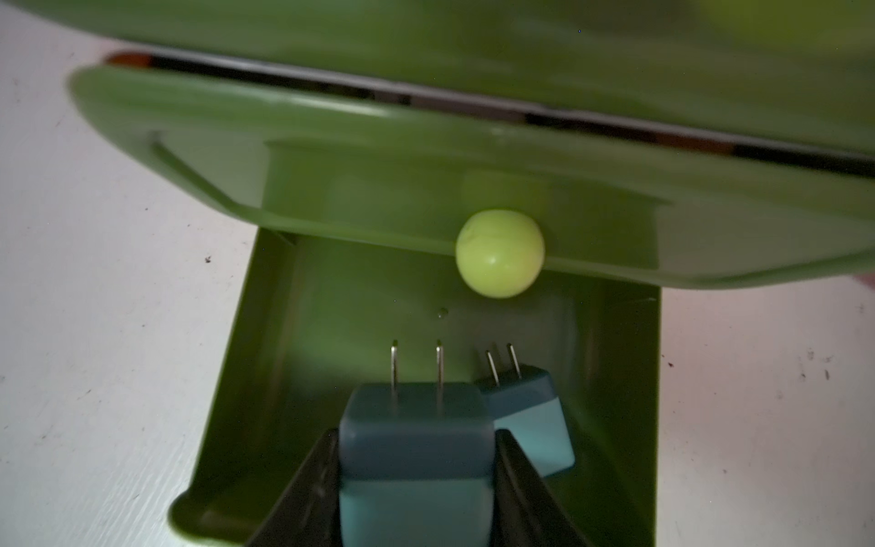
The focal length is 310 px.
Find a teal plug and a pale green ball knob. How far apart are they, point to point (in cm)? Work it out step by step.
Teal plug: pixel (417, 434), depth ~ 7.1 cm
Pale green ball knob: pixel (499, 244), depth ~ 7.5 cm
Gap in the image plane ~ 4.6 cm
Depth gap = 7.5 - 7.1 = 0.4 cm
Straight-line distance = sqrt(gap in the image plane**2 + depth gap**2) = sqrt(4.6**2 + 0.4**2) = 4.6 cm
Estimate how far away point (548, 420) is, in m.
0.153
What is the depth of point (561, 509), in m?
0.056
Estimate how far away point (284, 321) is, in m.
0.179
